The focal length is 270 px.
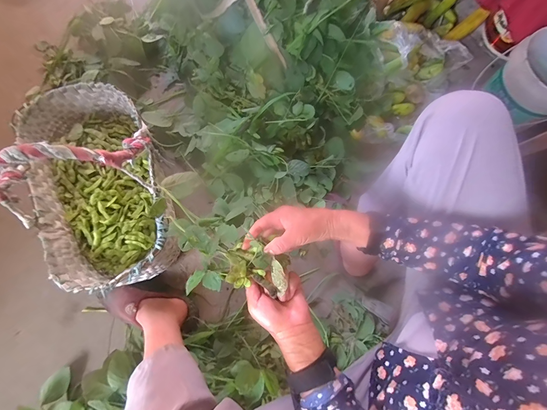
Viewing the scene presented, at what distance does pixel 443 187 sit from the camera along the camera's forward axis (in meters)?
0.383

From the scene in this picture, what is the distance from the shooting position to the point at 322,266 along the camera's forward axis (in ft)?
2.402

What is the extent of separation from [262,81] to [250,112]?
12.8cm

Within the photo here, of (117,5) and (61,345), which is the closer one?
(61,345)

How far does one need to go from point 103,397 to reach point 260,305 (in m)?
0.472

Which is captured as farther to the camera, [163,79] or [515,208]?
[163,79]

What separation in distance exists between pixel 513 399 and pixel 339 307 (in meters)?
0.516

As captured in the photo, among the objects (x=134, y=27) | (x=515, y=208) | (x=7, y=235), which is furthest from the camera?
(x=134, y=27)

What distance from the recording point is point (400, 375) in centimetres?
33.1

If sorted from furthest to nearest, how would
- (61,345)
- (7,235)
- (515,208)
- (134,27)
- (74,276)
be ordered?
(134,27) > (7,235) > (61,345) > (74,276) > (515,208)

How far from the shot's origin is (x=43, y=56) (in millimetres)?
874

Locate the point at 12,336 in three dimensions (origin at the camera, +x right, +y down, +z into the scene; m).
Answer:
(-0.677, 0.342, 0.690)

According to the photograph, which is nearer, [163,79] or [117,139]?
[117,139]

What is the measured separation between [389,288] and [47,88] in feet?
3.971

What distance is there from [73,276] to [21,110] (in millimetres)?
413

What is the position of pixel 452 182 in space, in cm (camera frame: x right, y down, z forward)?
(25.3, -3.2, 37.7)

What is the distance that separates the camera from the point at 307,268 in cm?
72.9

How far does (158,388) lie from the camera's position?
1.294 ft

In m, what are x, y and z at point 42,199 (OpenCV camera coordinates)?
(-0.524, -0.013, 0.605)

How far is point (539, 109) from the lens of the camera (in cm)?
68.9

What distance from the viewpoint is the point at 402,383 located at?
32.3 cm

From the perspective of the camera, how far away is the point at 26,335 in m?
0.690

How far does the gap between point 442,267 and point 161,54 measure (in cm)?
97.0
